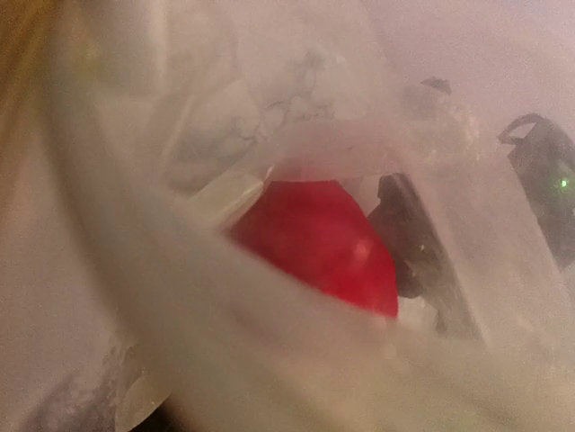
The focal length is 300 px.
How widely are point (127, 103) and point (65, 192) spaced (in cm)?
4.7

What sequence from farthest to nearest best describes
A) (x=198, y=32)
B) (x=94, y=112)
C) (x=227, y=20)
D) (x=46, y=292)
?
(x=227, y=20) > (x=198, y=32) > (x=94, y=112) > (x=46, y=292)

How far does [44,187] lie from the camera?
0.078 metres

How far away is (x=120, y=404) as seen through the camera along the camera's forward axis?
82mm

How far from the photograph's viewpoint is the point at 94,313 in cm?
8.5

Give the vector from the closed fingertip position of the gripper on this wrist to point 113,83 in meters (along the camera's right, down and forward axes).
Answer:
(-0.076, -0.111, 0.010)

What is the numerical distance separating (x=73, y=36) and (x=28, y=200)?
7.2 cm

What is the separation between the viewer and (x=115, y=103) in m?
0.103

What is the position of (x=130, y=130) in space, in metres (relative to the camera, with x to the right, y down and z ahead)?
(-0.065, -0.037, 0.106)

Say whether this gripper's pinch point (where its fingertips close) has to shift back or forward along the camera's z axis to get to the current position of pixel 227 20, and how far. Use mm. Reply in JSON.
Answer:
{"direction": "forward", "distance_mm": 79}

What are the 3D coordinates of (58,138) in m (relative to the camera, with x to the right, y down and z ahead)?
(-0.083, -0.030, 0.083)

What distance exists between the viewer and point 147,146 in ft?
0.365

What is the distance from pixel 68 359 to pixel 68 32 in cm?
12.6

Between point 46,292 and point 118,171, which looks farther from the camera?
point 118,171

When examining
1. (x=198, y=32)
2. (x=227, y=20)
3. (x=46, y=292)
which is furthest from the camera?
(x=227, y=20)

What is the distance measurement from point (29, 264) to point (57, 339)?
0.026 m

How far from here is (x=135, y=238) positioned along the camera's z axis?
0.322ft

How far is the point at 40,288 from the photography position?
0.072 m

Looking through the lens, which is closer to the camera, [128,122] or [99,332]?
[99,332]

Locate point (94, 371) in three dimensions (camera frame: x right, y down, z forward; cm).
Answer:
(-6.7, 5.0, 7.9)

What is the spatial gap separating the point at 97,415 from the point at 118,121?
0.361 feet

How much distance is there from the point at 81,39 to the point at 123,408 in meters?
0.146

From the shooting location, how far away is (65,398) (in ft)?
0.222

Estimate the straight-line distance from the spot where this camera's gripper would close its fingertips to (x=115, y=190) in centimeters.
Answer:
9.3

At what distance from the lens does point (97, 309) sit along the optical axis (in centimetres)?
8.6
